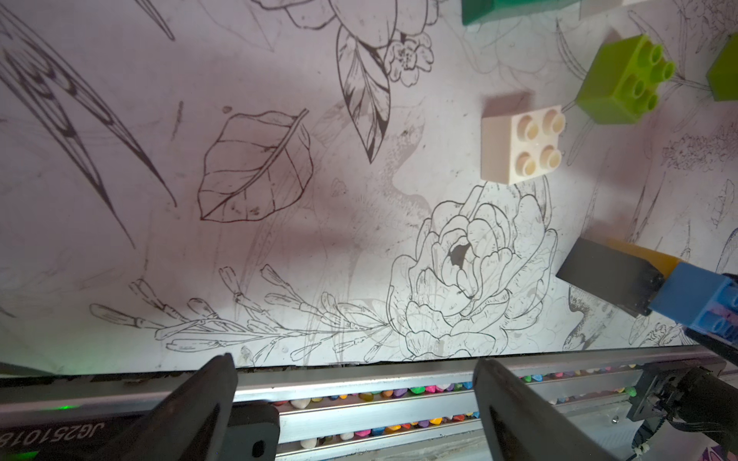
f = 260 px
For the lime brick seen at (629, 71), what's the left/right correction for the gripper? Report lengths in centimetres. right 14 cm
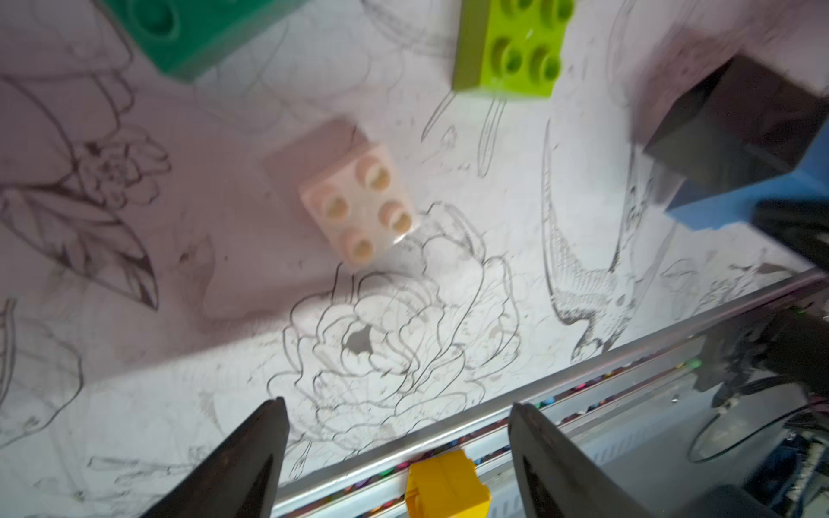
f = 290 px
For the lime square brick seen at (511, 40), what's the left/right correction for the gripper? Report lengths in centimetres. right 4 cm
